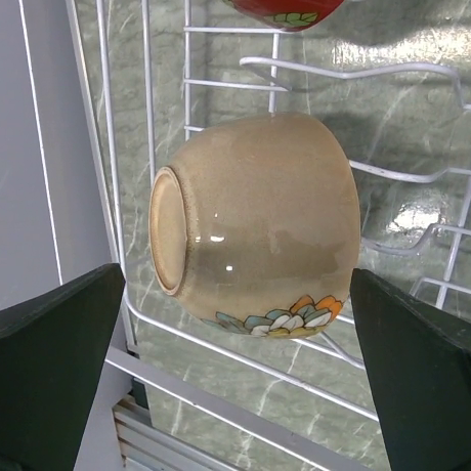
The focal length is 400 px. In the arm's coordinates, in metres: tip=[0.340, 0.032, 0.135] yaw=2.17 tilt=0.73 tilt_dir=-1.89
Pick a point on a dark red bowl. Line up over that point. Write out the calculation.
Dark red bowl: pixel (286, 4)
Where the gripper would land: (243, 269)
Error right in the picture ≈ 0.001 m
Error up in the picture ≈ 0.096 m
Picture right, in the arm's axes = (cos(yaw), sin(yaw)) = (cos(2.17), sin(2.17)) = (-0.564, 0.826)
Picture up, in the arm's axes = (-sin(yaw), cos(yaw)) = (-0.826, -0.564)
Move = error right × picture right + error up × picture up = 0.001 × (-0.564, 0.826) + 0.096 × (-0.826, -0.564) = (-0.080, -0.053) m
New position = tip + move = (0.340, 0.032) + (-0.080, -0.053) = (0.260, -0.021) m
Distance to move = √((-0.080)² + (-0.053)²) = 0.096 m
Lined up already (within 0.02 m)? 0.096 ≥ 0.02, so no
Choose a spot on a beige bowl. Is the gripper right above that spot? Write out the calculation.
Beige bowl: pixel (254, 227)
Where the gripper would land: (243, 269)
Error right in the picture ≈ 0.002 m
Error up in the picture ≈ 0.017 m
Picture right, in the arm's axes = (cos(yaw), sin(yaw)) = (cos(2.17), sin(2.17)) = (-0.564, 0.826)
Picture up, in the arm's axes = (-sin(yaw), cos(yaw)) = (-0.826, -0.564)
Move = error right × picture right + error up × picture up = 0.002 × (-0.564, 0.826) + 0.017 × (-0.826, -0.564) = (-0.015, -0.008) m
New position = tip + move = (0.340, 0.032) + (-0.015, -0.008) = (0.325, 0.024) m
Distance to move = √((-0.015)² + (-0.008)²) = 0.017 m
Lined up (within 0.02 m)? 0.017 < 0.02, so yes
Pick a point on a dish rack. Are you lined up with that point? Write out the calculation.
Dish rack: pixel (301, 445)
Where the gripper would land: (243, 269)
Error right in the picture ≈ 0.024 m
Error up in the picture ≈ -0.085 m
Picture right, in the arm's axes = (cos(yaw), sin(yaw)) = (cos(2.17), sin(2.17)) = (-0.564, 0.826)
Picture up, in the arm's axes = (-sin(yaw), cos(yaw)) = (-0.826, -0.564)
Move = error right × picture right + error up × picture up = 0.024 × (-0.564, 0.826) + (-0.085) × (-0.826, -0.564) = (0.057, 0.068) m
New position = tip + move = (0.340, 0.032) + (0.057, 0.068) = (0.397, 0.100) m
Distance to move = √(0.057² + 0.068²) = 0.089 m
Lined up (within 0.02 m)? 0.089 ≥ 0.02, so no
